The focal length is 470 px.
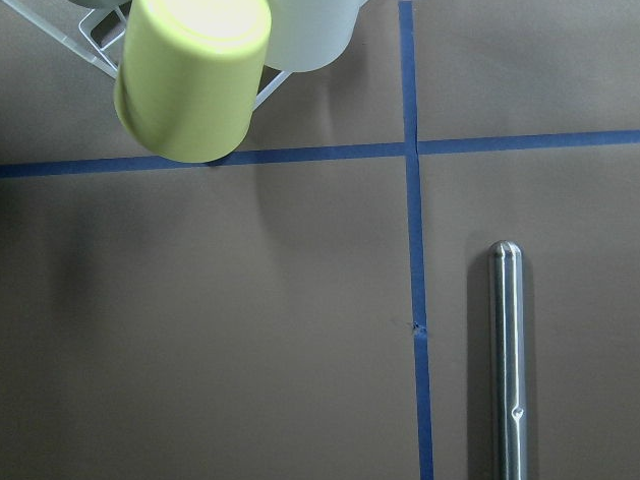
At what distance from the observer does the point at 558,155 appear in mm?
343

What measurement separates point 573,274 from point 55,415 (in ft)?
1.31

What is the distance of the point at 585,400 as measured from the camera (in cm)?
34.4

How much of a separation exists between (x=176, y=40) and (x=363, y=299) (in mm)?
220

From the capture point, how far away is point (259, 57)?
0.21m

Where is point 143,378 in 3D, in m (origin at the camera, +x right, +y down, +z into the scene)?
(-0.132, 0.104, 0.355)

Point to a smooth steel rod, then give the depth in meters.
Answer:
(505, 363), 0.330 meters

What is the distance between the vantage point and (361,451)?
350 mm

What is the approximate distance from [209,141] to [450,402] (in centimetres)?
25.1

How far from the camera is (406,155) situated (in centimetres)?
34.6

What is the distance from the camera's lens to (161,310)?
0.35m

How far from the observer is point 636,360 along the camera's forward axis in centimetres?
34.2

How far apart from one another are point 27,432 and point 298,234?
0.26m

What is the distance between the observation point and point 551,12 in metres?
0.34

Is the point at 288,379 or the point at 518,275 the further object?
the point at 288,379

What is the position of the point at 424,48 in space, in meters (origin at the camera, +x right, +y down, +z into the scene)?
(0.076, -0.140, 0.345)

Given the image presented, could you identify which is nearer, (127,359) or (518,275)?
(518,275)
